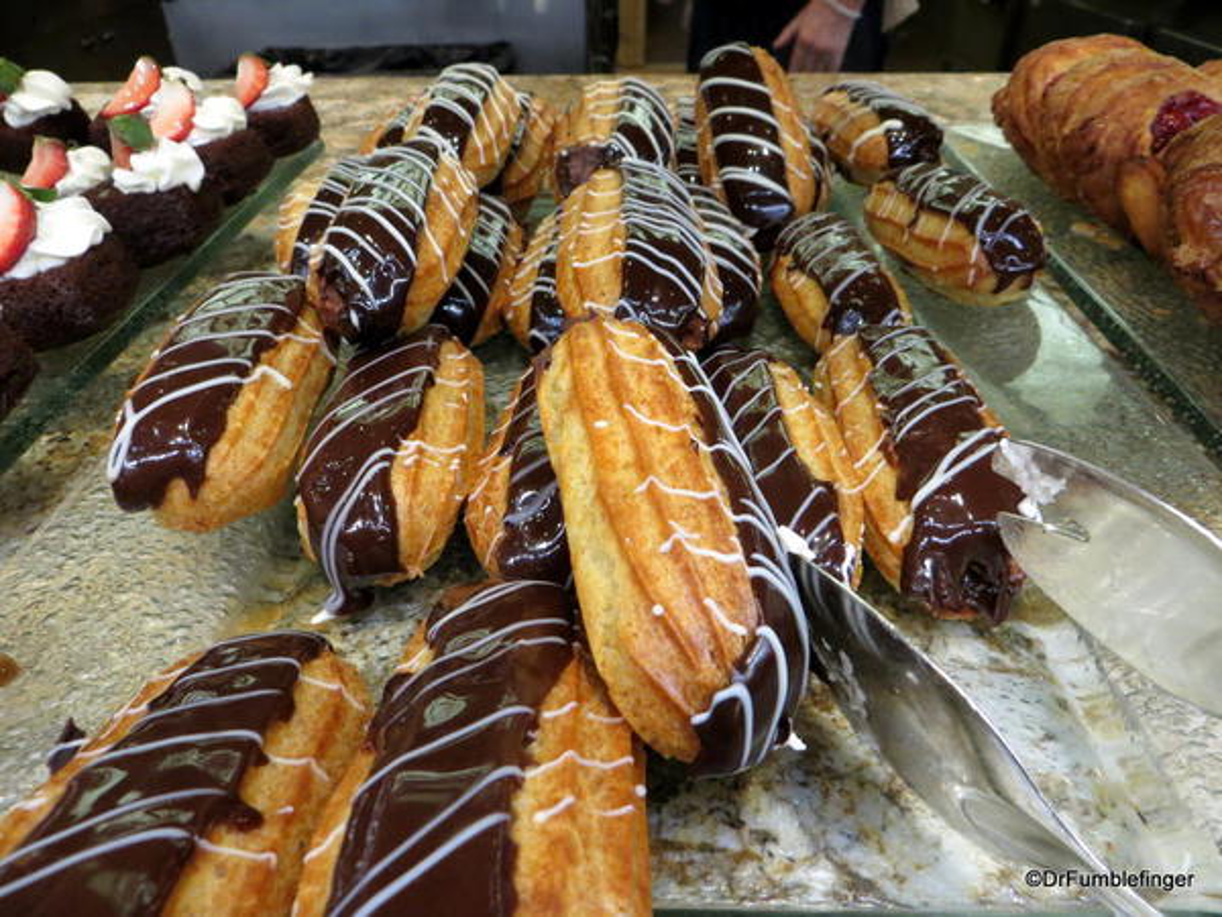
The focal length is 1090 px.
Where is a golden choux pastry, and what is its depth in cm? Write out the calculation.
Position in the image: (223, 406)
Edges: (155, 516), (300, 278)
Size in the image = √((300 - 155)² + (516 - 278)²) = 279 px
Physical size ≈ 8.9 cm
Depth = focal length · physical size / size in the image = 1090 · 8.9 / 279 = 34.8 cm
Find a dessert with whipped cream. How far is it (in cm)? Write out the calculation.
Position in the image: (157, 186)
Edges: (165, 259), (174, 84)
Size in the image = √((174 - 165)² + (259 - 84)²) = 175 px
Physical size ≈ 7.9 cm
Depth = focal length · physical size / size in the image = 1090 · 7.9 / 175 = 49.2 cm
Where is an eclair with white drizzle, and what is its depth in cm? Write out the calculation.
Position in the image: (673, 551)
Edges: (595, 318), (742, 767)
Size in the image = √((742 - 595)² + (767 - 318)²) = 472 px
Physical size ≈ 11.5 cm
Depth = focal length · physical size / size in the image = 1090 · 11.5 / 472 = 26.6 cm
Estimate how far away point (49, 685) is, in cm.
31.2
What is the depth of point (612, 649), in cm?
26.0
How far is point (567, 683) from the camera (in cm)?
26.2
